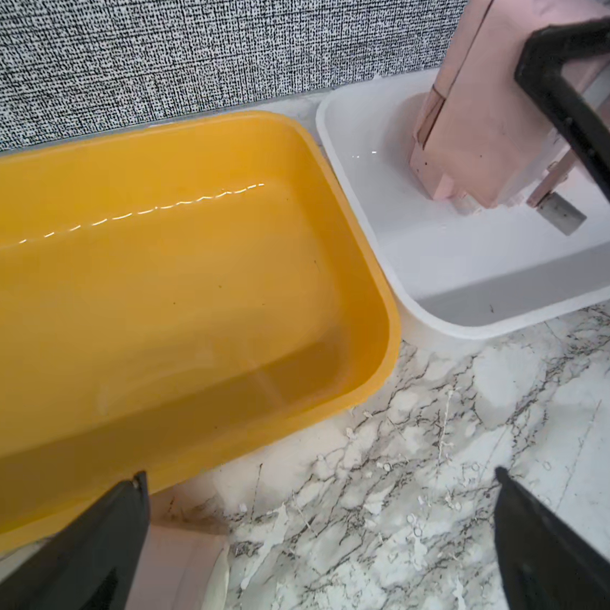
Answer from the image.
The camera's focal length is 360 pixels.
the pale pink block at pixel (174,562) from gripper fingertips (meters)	0.108
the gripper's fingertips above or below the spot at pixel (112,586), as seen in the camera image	above
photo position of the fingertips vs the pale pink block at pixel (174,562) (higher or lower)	higher
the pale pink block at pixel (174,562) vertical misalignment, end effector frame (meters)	0.084 down
